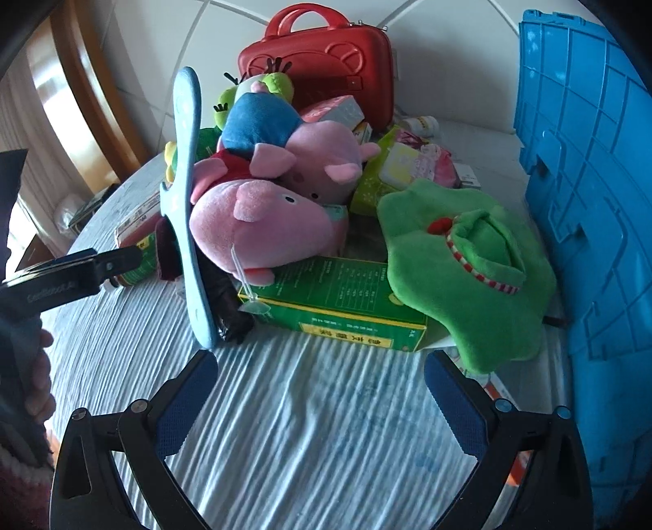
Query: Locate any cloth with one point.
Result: (x=318, y=449)
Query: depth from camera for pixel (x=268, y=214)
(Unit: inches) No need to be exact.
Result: 7
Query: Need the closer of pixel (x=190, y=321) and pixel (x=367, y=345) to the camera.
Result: pixel (x=367, y=345)
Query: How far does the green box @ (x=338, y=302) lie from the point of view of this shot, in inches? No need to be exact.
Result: 7
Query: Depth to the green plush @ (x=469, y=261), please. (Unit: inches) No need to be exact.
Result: 7
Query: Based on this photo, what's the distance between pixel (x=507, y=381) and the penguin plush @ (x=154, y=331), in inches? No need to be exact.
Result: No penguin plush visible.
